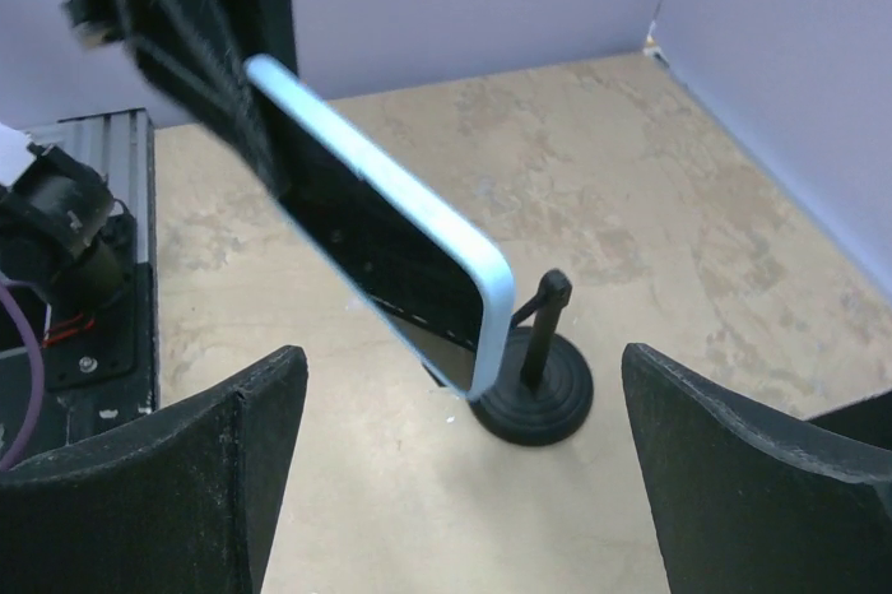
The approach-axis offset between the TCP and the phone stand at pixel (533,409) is 13.4 centimetres.
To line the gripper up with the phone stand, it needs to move 5.4 centimetres to the right.
